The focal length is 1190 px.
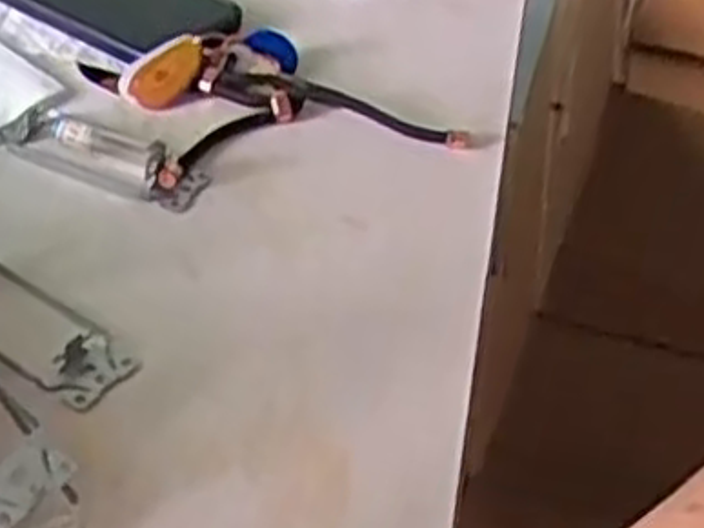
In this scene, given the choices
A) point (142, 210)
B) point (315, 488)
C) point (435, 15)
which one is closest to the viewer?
point (315, 488)

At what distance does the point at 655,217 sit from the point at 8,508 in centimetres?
60.3

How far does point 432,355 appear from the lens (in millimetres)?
477

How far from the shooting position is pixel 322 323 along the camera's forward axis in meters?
0.48

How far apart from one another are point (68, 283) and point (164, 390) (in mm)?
69

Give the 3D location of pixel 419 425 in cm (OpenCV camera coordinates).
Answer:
(2.5, 6.0, 44.7)

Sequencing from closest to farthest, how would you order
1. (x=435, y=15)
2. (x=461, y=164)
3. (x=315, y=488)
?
(x=315, y=488)
(x=461, y=164)
(x=435, y=15)

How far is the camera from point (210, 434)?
16.69 inches

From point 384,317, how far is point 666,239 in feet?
1.44

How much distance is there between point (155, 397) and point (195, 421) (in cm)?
1.8

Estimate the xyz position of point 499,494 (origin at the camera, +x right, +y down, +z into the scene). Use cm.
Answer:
(12.5, 19.7, 103.2)

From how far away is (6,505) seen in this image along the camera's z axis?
0.36 meters

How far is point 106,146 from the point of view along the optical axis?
531mm

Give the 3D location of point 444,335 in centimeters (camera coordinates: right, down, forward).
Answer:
(3.7, 2.9, 48.7)

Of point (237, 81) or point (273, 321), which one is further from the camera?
point (237, 81)

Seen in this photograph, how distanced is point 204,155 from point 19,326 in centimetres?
14.1

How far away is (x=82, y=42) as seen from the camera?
1.958ft

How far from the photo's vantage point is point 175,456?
1.353 feet

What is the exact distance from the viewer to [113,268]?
48.0 centimetres

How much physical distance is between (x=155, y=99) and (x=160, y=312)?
15.0 cm

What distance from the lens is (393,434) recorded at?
441mm

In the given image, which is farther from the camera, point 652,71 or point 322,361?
point 652,71

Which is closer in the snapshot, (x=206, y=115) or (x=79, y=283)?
(x=79, y=283)
